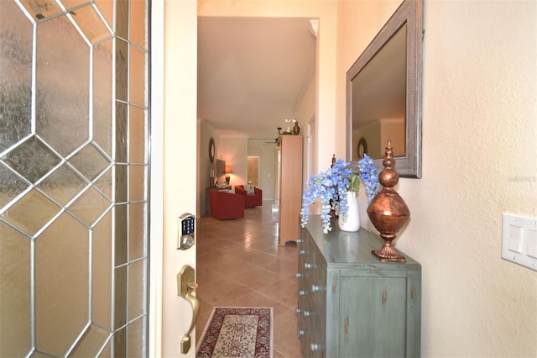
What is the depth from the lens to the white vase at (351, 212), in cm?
136.3
